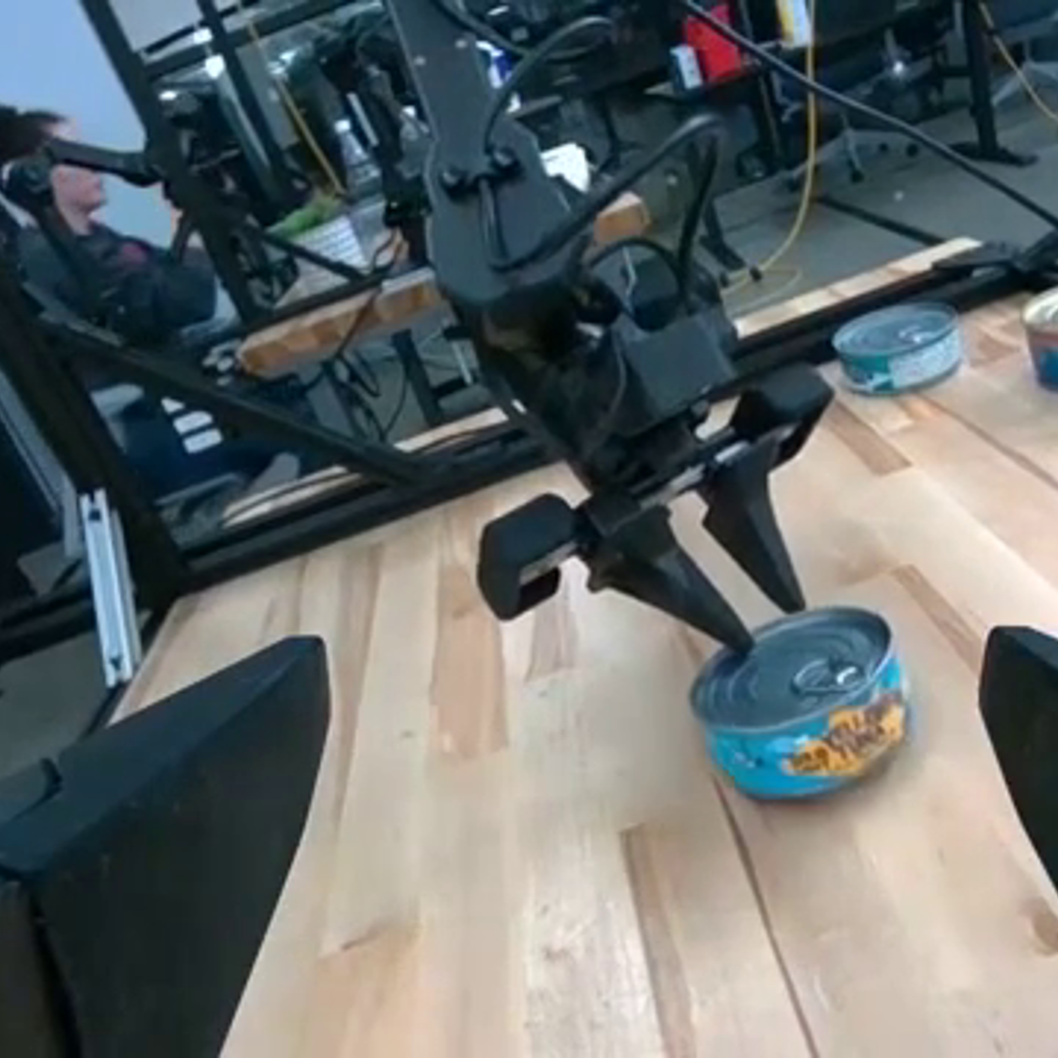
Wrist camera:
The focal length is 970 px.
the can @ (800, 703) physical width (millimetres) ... 80
